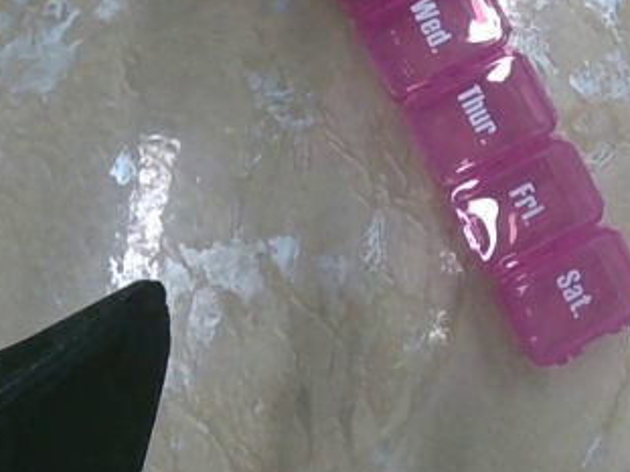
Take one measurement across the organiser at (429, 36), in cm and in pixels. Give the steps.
Actual size ~ 3.9 cm
Opposite edges: (376, 65), (496, 2)
Apparent size = sqrt((496 - 376)**2 + (65 - 2)**2) = 136 px
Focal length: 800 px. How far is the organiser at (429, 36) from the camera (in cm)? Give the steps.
Depth = focal length * actual size / apparent size = 800 * 3.9 / 136 = 22.9 cm
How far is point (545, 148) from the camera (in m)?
0.226
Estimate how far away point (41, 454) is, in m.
0.097
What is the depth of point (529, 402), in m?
0.243
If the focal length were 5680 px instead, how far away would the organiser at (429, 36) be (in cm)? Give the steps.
Depth = focal length * actual size / apparent size = 5680 * 3.9 / 136 = 162.9 cm
